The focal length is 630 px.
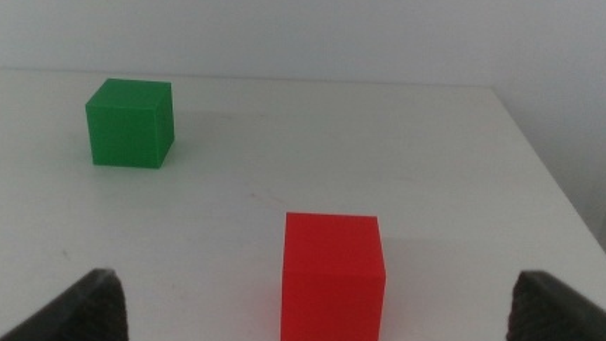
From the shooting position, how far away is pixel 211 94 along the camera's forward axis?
59.7cm

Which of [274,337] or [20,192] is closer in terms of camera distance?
[274,337]

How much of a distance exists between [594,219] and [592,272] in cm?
33.8

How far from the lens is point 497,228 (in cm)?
44.3

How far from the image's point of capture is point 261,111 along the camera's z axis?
0.575m

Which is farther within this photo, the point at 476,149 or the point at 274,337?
the point at 476,149

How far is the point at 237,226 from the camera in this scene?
423mm

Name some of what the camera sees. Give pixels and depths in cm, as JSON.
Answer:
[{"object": "green cube", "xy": [131, 124], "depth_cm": 46.5}, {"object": "red cube", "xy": [331, 279], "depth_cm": 31.0}]

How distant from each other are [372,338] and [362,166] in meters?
0.195

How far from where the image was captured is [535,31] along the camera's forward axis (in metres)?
0.625

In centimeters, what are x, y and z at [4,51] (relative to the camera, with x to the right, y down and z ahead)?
(-29.1, -11.6, 61.2)

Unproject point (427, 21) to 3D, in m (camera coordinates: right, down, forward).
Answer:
(0.121, -0.145, 0.617)

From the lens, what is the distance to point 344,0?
0.602 meters

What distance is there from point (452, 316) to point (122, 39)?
1.365ft

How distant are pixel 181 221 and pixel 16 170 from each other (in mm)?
136

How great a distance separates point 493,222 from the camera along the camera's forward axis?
44.8cm

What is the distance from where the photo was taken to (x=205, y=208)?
440 mm

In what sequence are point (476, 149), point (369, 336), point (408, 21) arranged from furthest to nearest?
point (408, 21)
point (476, 149)
point (369, 336)
